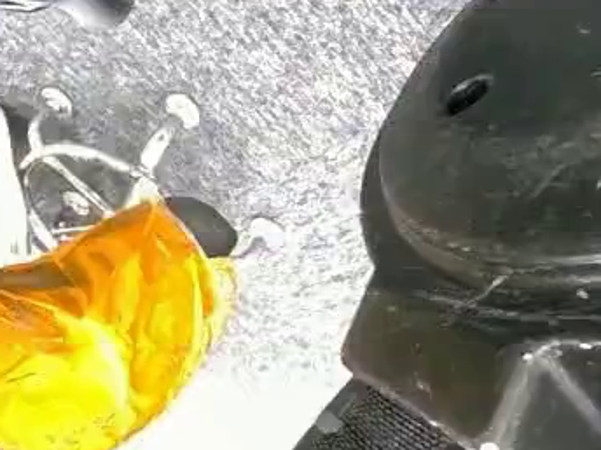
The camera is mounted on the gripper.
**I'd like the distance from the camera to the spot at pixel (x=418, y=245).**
14.3 cm.

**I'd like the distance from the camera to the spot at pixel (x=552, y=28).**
15.5 cm.

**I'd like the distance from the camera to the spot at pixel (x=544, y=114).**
13.3 cm.

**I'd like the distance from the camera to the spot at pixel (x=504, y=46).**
16.5 cm.

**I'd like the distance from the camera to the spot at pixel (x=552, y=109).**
13.3 cm.

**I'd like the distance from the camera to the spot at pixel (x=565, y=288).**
11.3 cm.

